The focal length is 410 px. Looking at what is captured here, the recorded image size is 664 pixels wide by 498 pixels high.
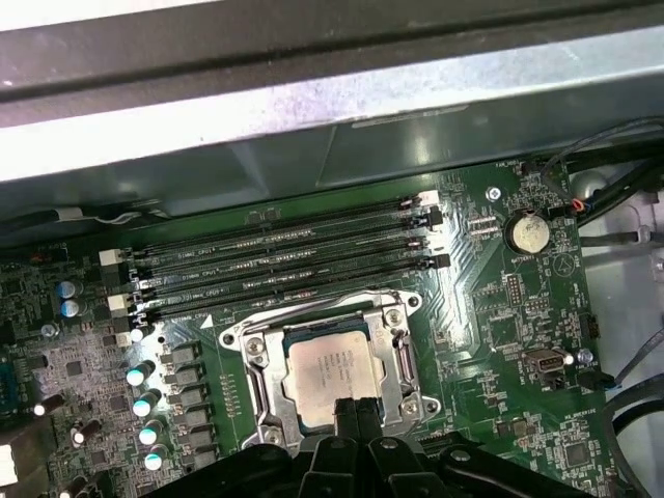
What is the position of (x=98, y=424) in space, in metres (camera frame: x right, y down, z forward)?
(-0.113, 0.083, 0.198)

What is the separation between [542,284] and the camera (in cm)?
21.9

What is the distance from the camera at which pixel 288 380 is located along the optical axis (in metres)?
0.201

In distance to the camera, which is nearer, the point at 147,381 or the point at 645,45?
the point at 645,45

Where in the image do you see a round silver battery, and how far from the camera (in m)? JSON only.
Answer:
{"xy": [526, 231], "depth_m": 0.211}

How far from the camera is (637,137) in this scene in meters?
0.231

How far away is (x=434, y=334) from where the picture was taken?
0.213 metres

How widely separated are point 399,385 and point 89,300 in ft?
0.518

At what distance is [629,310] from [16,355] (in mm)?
329

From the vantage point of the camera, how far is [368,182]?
0.198 m

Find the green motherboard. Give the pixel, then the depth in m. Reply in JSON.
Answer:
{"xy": [498, 310], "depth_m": 0.217}

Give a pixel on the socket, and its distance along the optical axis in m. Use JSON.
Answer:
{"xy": [259, 384], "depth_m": 0.202}

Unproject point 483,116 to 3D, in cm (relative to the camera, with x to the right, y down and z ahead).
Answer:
(4.5, -4.0, 11.9)

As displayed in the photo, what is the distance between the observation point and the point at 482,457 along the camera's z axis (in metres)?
0.102

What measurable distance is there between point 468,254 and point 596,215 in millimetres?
82

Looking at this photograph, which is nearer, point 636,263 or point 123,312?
point 123,312

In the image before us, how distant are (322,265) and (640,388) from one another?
15.8cm

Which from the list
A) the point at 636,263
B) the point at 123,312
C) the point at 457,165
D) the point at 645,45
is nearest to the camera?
the point at 645,45

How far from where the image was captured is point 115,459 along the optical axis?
0.658 ft

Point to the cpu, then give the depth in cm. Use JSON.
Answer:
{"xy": [327, 378], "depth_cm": 20.1}

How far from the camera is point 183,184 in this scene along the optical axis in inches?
5.64
